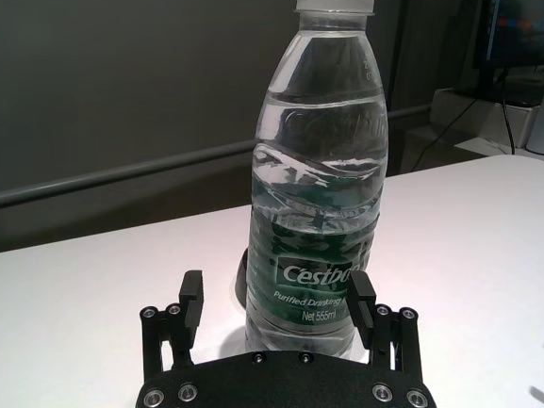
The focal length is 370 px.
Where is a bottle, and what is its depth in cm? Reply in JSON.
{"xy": [321, 172], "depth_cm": 14.9}
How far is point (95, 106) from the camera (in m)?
0.740
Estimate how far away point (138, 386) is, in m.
0.219
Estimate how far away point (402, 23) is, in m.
1.158
